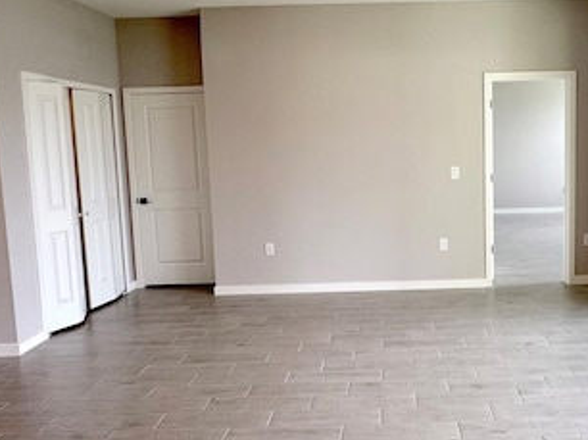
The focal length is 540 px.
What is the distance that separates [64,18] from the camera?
492 centimetres

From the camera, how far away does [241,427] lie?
2993 millimetres

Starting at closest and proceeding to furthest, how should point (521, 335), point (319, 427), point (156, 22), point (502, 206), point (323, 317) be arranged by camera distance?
point (319, 427), point (521, 335), point (323, 317), point (156, 22), point (502, 206)

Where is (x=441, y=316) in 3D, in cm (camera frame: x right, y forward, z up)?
(126, 443, -80)

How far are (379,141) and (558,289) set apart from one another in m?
2.26

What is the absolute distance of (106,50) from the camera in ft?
18.4

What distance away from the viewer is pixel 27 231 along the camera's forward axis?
179 inches

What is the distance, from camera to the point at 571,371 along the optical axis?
3186mm

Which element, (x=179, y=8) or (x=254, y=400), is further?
(x=179, y=8)

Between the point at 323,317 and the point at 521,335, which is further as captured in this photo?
the point at 323,317

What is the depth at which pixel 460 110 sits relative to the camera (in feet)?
16.3

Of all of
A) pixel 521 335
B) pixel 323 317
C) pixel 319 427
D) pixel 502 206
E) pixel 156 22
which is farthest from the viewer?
pixel 502 206

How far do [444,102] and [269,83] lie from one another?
1697 millimetres

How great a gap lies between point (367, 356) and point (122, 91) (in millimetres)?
3820

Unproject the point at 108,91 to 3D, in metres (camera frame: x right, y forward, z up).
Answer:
(-1.75, 5.65, 1.29)

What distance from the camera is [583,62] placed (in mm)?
4745

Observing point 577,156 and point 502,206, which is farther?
point 502,206

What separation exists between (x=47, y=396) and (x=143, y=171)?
280 cm

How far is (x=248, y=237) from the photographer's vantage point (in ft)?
18.0

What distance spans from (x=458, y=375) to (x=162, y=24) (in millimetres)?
4511

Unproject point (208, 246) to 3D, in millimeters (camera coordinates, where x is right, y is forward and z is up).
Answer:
(-839, 6022, -265)

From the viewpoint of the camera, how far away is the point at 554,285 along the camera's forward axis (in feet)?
16.6

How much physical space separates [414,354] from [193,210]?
123 inches
